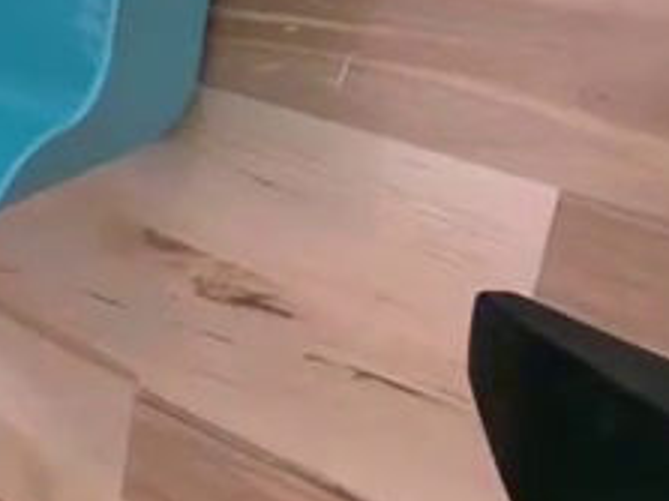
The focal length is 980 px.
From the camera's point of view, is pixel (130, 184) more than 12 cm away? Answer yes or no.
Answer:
yes
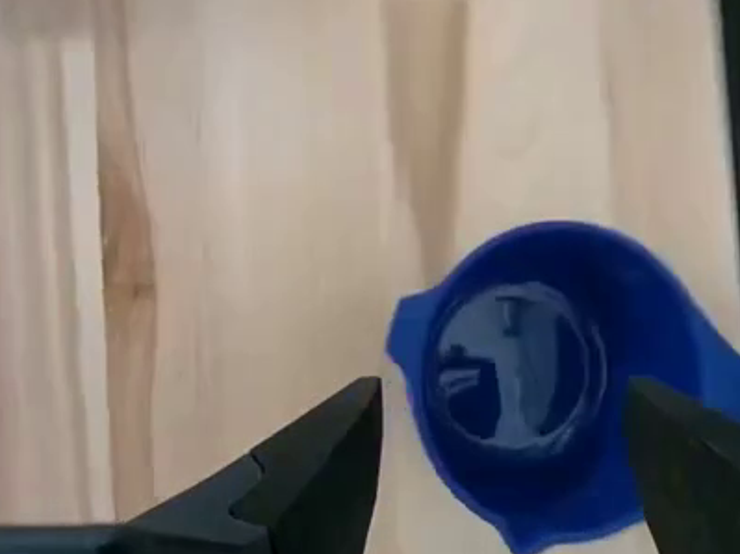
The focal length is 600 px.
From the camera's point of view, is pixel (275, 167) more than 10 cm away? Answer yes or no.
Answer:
yes
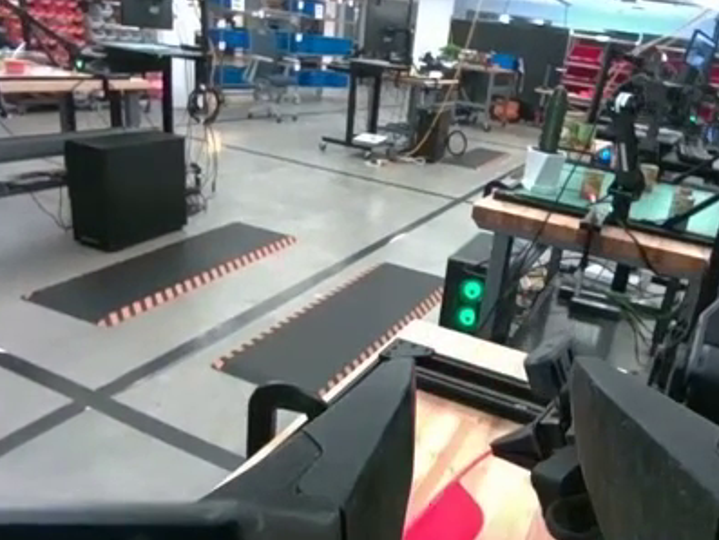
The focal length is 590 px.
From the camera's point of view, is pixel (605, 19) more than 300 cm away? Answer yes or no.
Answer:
yes
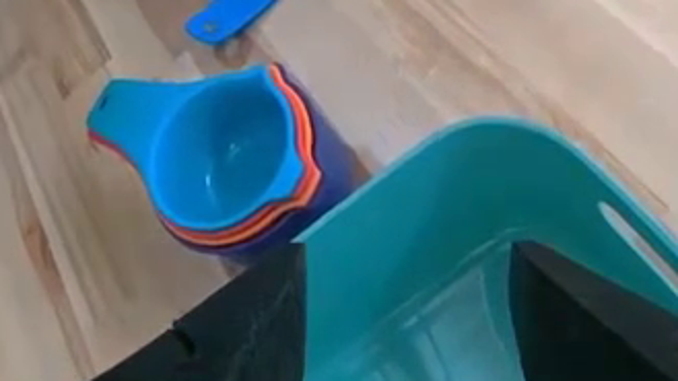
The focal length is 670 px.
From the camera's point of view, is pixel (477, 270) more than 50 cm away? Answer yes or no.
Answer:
no
